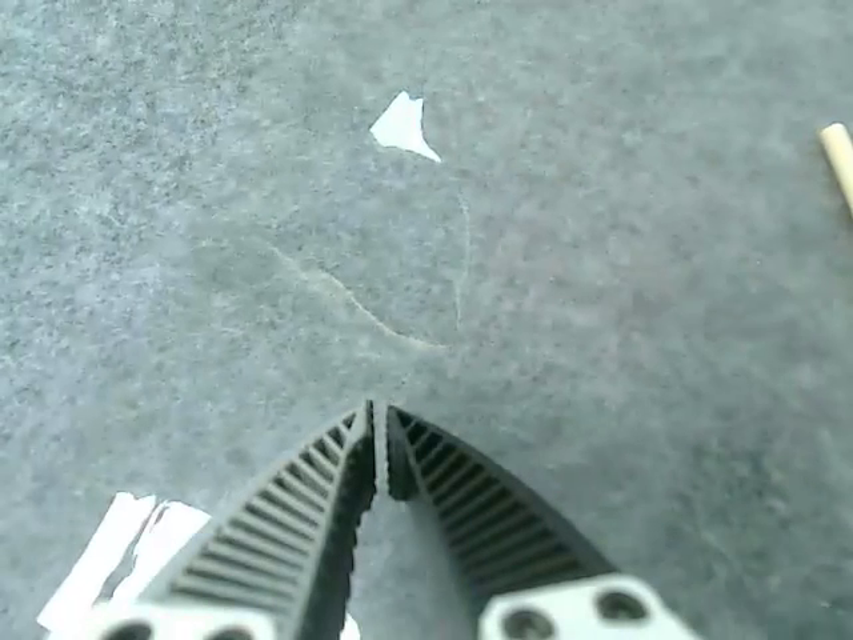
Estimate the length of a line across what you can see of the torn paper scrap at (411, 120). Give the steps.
Real size ≈ 1.5 cm
Edge pixels: (404, 150), (418, 98)
Size in the image = √((418 − 404)² + (150 − 98)²) = 54 px
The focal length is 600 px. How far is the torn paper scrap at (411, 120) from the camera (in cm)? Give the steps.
Distance from the camera = focal length × real size ÷ size in the image = 600 × 1.5 ÷ 54 = 16.7 cm
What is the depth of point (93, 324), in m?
0.153
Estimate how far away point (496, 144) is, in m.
0.161
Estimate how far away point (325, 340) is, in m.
0.150
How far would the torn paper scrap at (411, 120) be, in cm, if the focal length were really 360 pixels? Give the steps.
Distance from the camera = focal length × real size ÷ size in the image = 360 × 1.5 ÷ 54 = 10.0 cm
